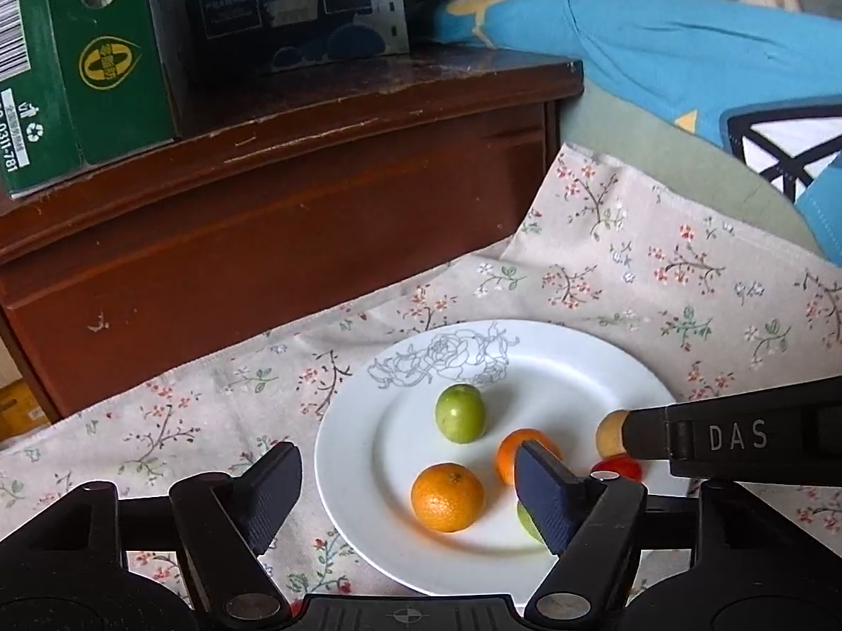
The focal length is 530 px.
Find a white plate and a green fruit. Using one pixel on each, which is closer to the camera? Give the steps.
White plate: at (556, 380), depth ≈ 32.3 cm
Green fruit: at (461, 415), depth ≈ 27.8 cm
Comparison: 27.8 < 32.3
Closer: green fruit
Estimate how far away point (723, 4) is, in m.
0.256
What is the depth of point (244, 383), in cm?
34.4
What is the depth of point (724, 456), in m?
0.102
